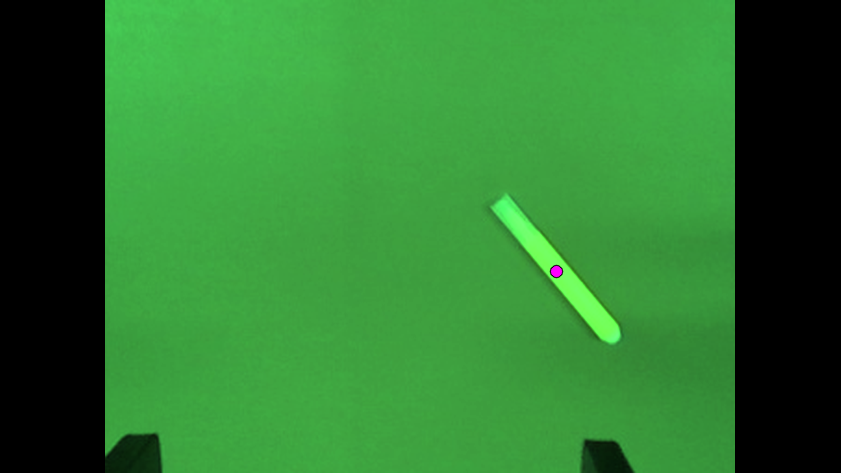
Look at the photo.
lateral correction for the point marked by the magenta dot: right
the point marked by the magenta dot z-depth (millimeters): 508
